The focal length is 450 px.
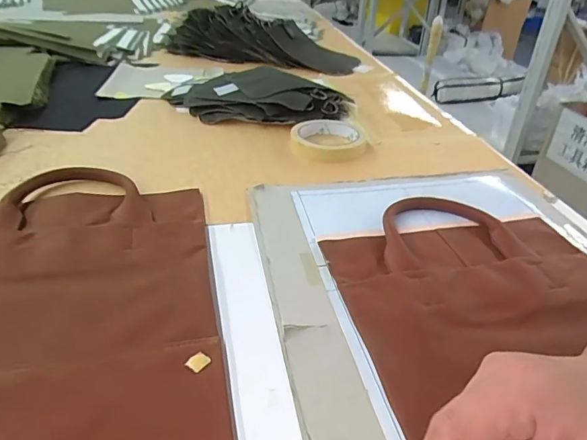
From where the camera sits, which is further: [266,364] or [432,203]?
[432,203]

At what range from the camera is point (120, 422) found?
0.25 meters

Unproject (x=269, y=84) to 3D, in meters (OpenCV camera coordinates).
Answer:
(-0.033, -0.197, 0.656)

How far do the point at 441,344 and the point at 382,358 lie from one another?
0.139ft

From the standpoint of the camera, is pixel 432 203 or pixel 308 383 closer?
pixel 308 383

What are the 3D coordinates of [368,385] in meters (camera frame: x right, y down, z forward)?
(0.047, 0.105, 0.283)

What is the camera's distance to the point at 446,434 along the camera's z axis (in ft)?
0.63

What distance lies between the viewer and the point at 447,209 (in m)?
0.45

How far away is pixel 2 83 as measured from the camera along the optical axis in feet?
2.63

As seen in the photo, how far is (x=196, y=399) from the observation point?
0.27 m

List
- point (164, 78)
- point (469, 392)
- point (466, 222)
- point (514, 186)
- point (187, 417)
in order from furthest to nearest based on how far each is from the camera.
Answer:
point (164, 78)
point (514, 186)
point (466, 222)
point (187, 417)
point (469, 392)

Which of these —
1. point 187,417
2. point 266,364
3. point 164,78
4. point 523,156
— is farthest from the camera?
point 523,156

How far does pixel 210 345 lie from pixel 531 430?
0.628ft

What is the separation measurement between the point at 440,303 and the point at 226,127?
16.08 inches

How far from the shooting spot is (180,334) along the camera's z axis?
30.6cm

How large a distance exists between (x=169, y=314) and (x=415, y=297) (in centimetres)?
18.0

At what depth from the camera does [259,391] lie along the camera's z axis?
279mm

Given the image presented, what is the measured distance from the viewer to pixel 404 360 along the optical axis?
301mm

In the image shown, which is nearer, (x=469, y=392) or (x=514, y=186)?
(x=469, y=392)

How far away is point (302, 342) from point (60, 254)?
0.683ft

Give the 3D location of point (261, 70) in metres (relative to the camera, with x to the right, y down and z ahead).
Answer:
(-0.049, -0.237, 0.716)

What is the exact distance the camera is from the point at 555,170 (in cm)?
181.1

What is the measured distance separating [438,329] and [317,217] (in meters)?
0.17
